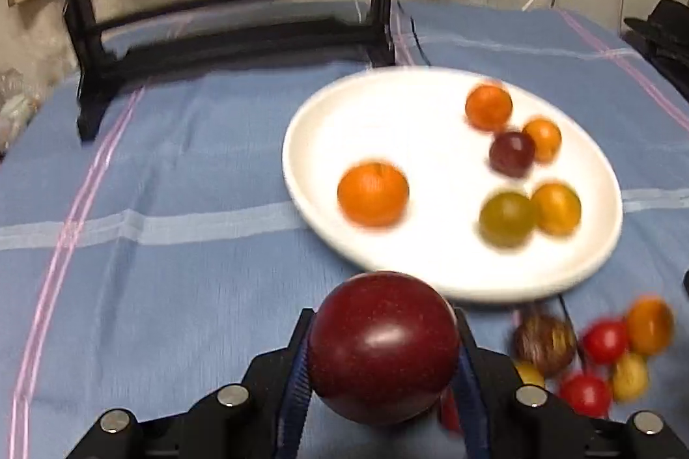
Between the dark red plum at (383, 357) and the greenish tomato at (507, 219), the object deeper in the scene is the greenish tomato.
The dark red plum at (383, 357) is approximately 0.037 meters in width.
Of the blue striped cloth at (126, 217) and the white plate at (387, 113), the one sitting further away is the white plate.
